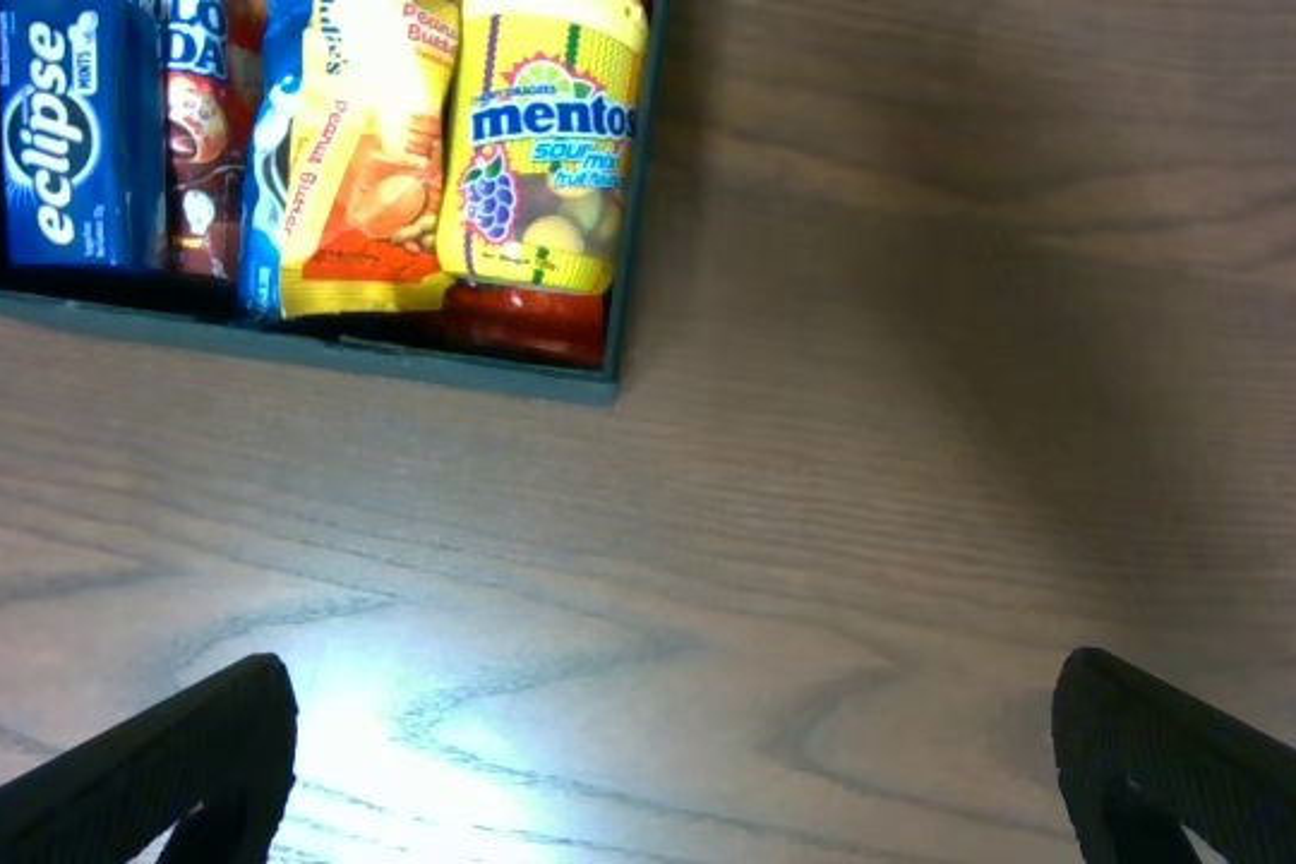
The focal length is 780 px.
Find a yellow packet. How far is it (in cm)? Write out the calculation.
Position in the image: (550, 75)
Endpoints: (454, 128), (628, 149)
Apparent span = sqrt((628 - 454)^2 + (149 - 128)^2) = 175 px
True span: about 5.0 cm
Distance from the camera = focal length * true span / apparent span = 780 * 5.0 / 175 = 22.3 cm
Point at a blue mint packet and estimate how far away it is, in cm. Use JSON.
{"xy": [80, 75], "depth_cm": 22.0}
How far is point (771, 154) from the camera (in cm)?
31.5
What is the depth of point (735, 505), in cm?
30.5
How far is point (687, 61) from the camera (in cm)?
31.5
